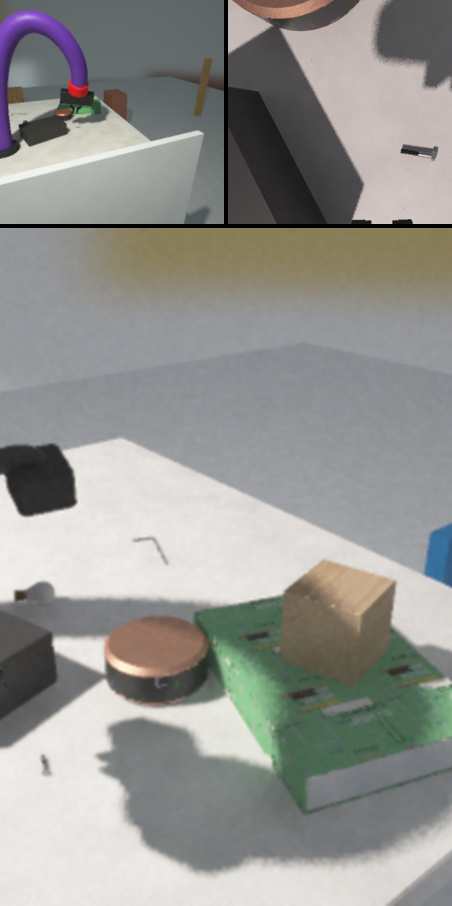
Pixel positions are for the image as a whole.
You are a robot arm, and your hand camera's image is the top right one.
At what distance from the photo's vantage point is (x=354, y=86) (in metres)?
0.207

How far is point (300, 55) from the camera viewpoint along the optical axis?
215 millimetres

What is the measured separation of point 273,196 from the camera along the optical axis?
17.3 centimetres

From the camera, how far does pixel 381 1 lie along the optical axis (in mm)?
204

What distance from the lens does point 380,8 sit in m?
0.204

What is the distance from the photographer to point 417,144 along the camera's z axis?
19.7cm

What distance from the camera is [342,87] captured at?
209 mm

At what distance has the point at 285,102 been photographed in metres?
0.217

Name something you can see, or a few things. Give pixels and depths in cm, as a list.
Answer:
- box (231, 192): 17.0 cm
- bolt (419, 154): 19.3 cm
